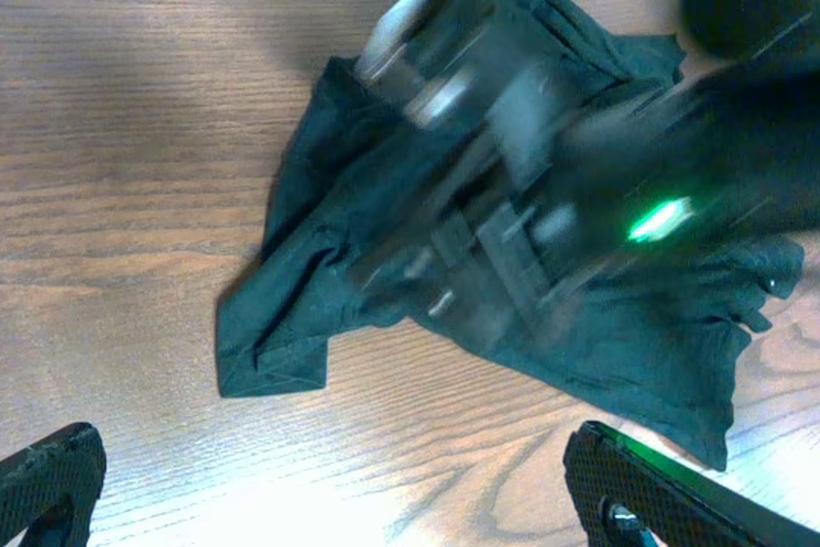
In gripper-forward terms, how far away is the black fabric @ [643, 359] from the tips? Roughly is fine.
28 cm
The gripper must shift which way to line up with the black fabric, left or right?
right
